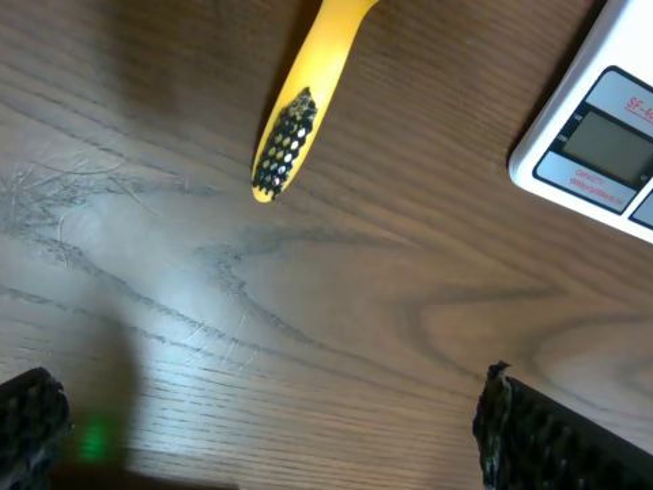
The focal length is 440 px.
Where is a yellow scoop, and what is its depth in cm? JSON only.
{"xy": [314, 74], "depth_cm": 16.8}
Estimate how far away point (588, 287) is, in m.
0.27
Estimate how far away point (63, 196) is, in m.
0.19
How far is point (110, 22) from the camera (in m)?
0.17
